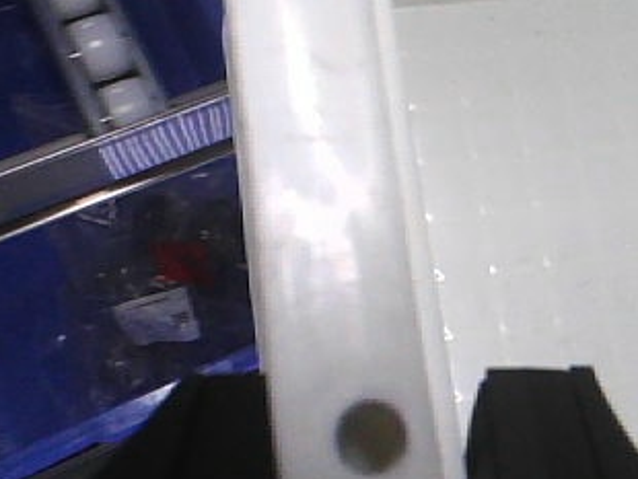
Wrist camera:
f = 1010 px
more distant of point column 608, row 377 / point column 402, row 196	point column 608, row 377
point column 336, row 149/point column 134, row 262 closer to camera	point column 336, row 149
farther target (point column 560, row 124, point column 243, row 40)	point column 560, row 124
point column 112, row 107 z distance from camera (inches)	20.6
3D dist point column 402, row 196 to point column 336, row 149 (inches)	0.3
